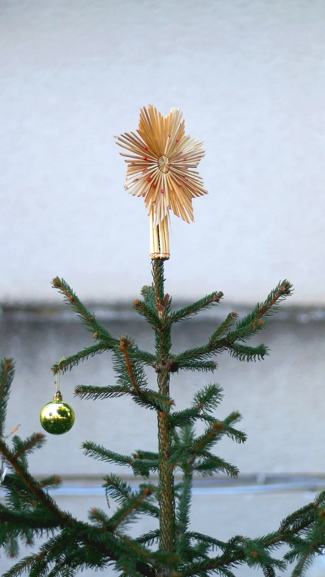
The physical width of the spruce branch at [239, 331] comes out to 8.2 centimeters.
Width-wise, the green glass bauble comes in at 5.1 centimeters.
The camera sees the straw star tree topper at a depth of 109.0 centimeters.
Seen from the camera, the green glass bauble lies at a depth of 106.3 centimeters.
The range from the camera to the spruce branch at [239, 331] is 105.4 centimeters.
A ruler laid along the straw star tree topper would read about 23.6 centimeters.
